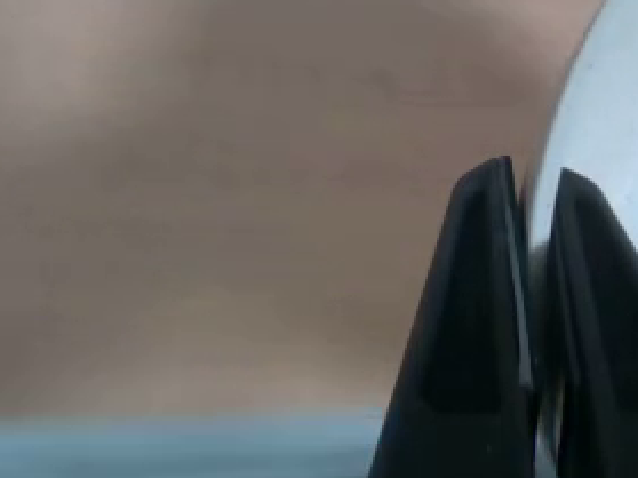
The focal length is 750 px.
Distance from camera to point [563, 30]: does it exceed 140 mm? Yes.
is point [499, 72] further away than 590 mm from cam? No.
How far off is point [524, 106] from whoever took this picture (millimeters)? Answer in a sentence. From the look of it, point [524, 106] is 235 mm from the camera.
